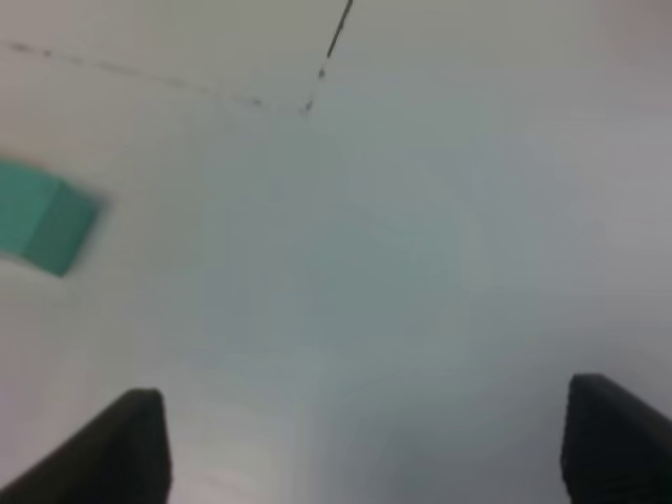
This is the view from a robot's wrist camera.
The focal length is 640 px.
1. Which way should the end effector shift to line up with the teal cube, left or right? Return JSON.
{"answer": "left"}
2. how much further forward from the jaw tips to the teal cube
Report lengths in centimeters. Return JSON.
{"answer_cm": 17.6}
